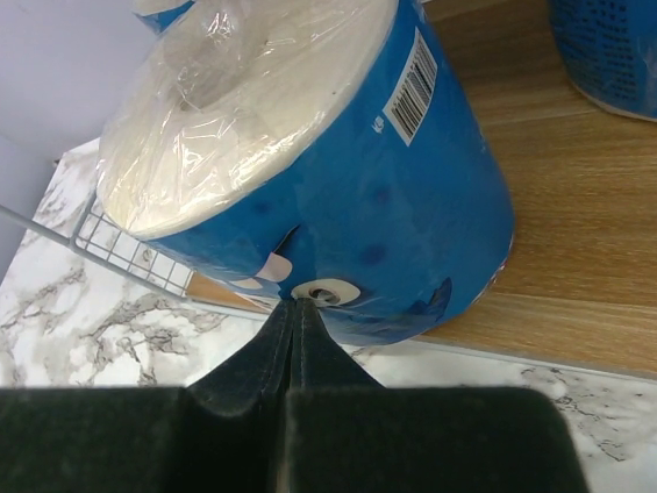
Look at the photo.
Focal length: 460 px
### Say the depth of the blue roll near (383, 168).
10.5 centimeters

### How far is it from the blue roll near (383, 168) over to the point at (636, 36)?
9.1 centimeters

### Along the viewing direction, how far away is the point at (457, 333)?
17.0 centimeters

